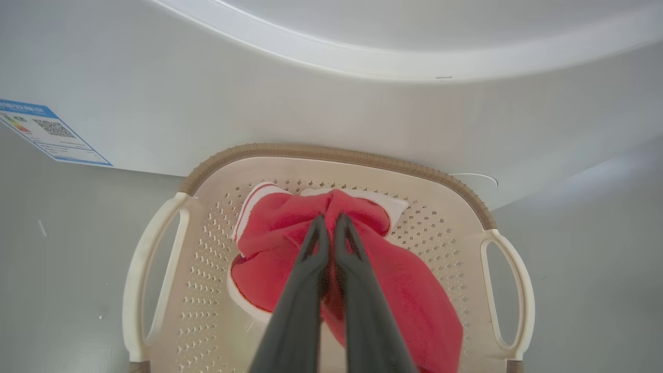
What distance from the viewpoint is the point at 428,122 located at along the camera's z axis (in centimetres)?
20.2

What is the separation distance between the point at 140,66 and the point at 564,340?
632 mm

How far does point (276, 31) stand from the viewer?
15.0cm

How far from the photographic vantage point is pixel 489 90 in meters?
0.169

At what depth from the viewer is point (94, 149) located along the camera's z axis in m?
0.251

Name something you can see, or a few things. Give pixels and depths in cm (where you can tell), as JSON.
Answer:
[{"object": "red fabric", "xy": [409, 290]}, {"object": "blue label", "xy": [46, 132]}, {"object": "basket", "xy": [332, 153], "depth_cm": 23.8}]

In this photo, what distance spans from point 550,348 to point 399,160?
403mm

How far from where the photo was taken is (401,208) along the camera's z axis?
27.6 centimetres

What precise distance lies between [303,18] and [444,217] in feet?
0.676

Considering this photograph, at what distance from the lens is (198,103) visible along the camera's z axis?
0.616ft

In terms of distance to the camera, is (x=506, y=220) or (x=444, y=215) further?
(x=506, y=220)

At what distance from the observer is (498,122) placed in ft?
0.649

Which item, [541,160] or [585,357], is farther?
[585,357]

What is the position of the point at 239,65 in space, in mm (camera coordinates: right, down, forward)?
(-57, -71, 157)

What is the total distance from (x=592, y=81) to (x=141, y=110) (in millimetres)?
322

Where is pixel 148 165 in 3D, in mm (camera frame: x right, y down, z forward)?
(-205, -16, 280)

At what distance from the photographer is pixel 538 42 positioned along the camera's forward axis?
0.143 metres

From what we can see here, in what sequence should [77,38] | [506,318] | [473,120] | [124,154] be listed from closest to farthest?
[77,38] < [473,120] < [124,154] < [506,318]
